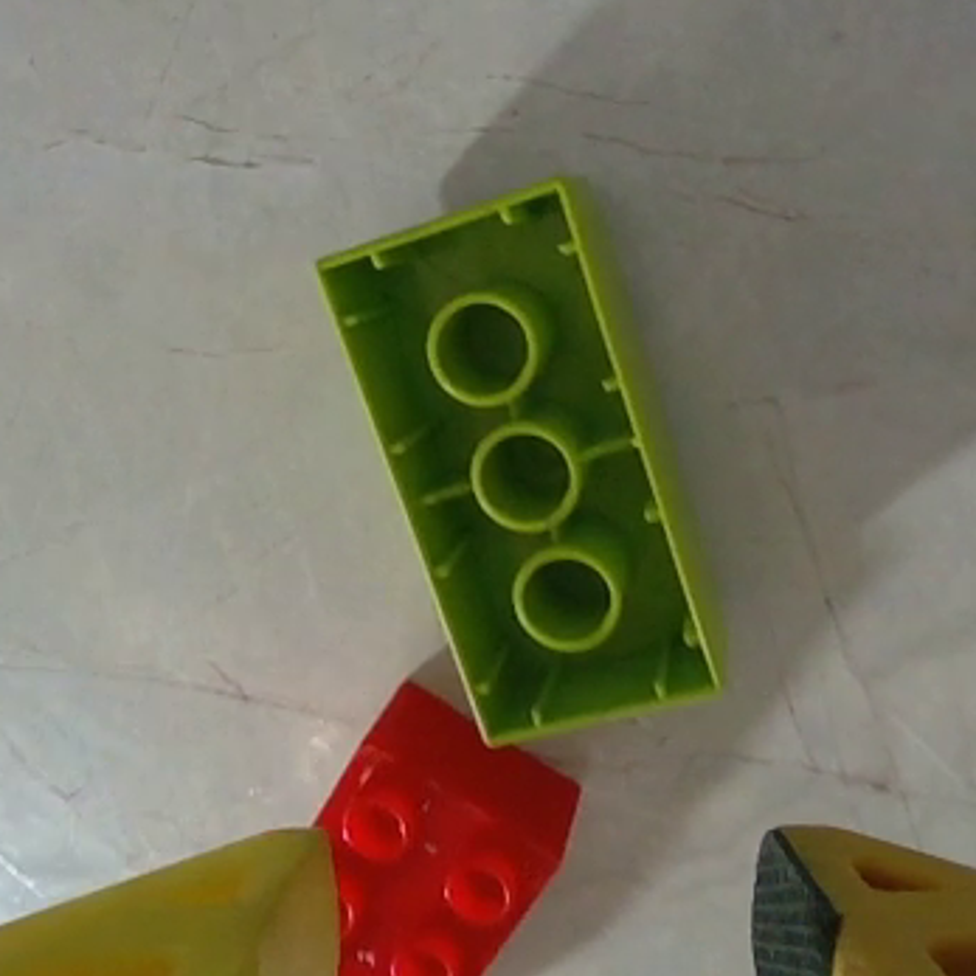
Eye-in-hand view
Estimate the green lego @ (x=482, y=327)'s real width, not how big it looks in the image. 32mm
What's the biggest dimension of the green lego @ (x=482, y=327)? 63mm
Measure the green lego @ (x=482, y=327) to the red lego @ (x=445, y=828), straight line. 66mm
